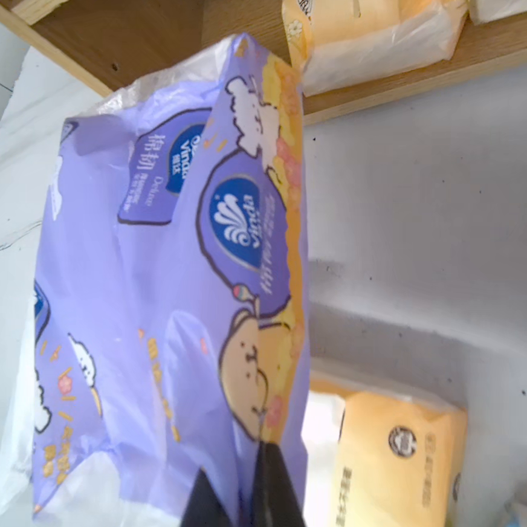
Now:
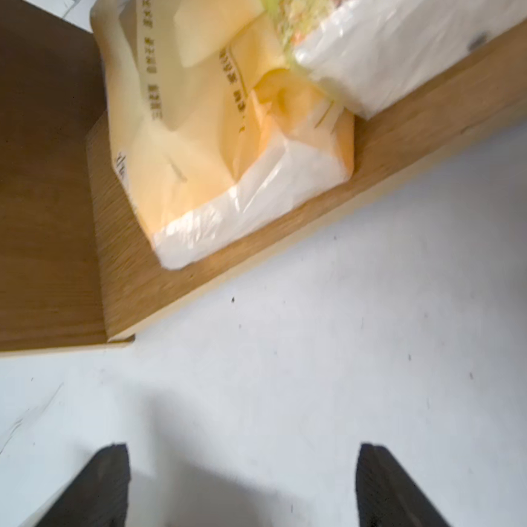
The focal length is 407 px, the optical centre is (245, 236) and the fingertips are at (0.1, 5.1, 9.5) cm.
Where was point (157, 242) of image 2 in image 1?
[315, 55]
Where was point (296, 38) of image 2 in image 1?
out of view
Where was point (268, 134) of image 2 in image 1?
[429, 1]
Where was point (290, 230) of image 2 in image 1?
[391, 87]
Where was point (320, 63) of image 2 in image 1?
out of view
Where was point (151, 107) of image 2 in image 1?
out of view
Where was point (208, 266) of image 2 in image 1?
[314, 103]
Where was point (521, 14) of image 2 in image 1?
out of view
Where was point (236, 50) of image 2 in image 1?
out of view
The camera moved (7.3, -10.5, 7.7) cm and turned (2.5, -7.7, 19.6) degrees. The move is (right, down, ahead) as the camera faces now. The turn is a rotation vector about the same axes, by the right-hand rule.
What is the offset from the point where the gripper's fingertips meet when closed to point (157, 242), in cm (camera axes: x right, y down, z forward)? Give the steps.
In image 1: (315, 55)
Lens distortion: small, but non-square pixels can throw off triangulation
Depth ≈ 16.1 cm
Right of the camera = (x - centre x) · depth / focal length = (157 - 245) · 16.1 / 407 = -3.5 cm
Down from the camera = (y - centre y) · depth / focal length = (242 - 236) · 16.1 / 407 = 0.2 cm
Offset = (right, down, depth) - fingertips = (-3.5, 0.2, 16.1) - (0.1, 5.1, 9.5) = (-3.6, -4.9, 6.6) cm
Is that point where the fingertips would close? no
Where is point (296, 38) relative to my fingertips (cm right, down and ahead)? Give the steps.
In image 1: out of view, so can't triangulate
Depth ≈ 10.8 cm
Right of the camera ≈ 1.4 cm
Down from the camera ≈ -4.9 cm
Offset = (right, down, depth) - fingertips = (1.4, -4.9, 10.8) - (0.1, 5.1, 9.5) = (1.3, -10.0, 1.3) cm
Is that point where the fingertips would close? no
